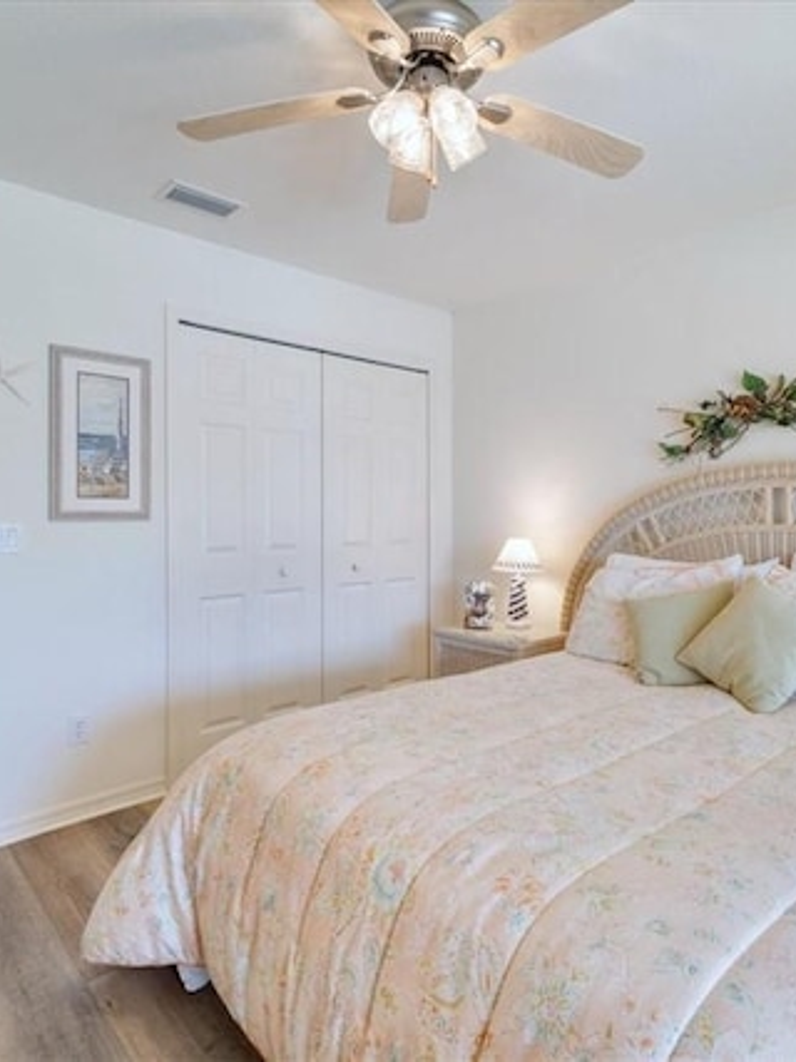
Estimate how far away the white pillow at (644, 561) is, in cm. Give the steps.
Opposite edges: (604, 561), (695, 562)
True size: about 38.1 cm
Size in the image = sqrt((695 - 604)^2 + (562 - 561)^2) = 91 px
Focal length: about 700 px
Depth = focal length * true size / size in the image = 700 * 38.1 / 91 = 293.1 cm
